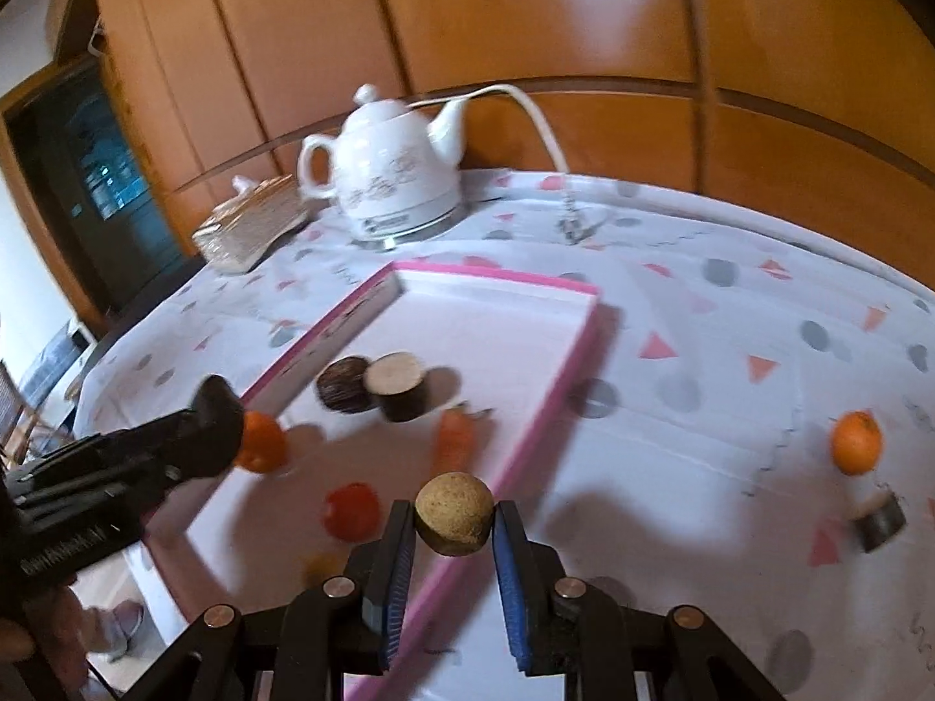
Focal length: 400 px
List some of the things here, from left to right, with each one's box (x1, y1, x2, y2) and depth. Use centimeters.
white tray with pink rim: [132, 262, 599, 668], 26.8 cm
woven tissue box: [192, 175, 307, 274], 50.2 cm
white ceramic electric kettle: [298, 85, 466, 245], 37.5 cm
dark brown walnut: [316, 356, 374, 414], 24.5 cm
red tomato: [322, 482, 381, 543], 17.9 cm
orange carrot: [432, 402, 489, 477], 20.4 cm

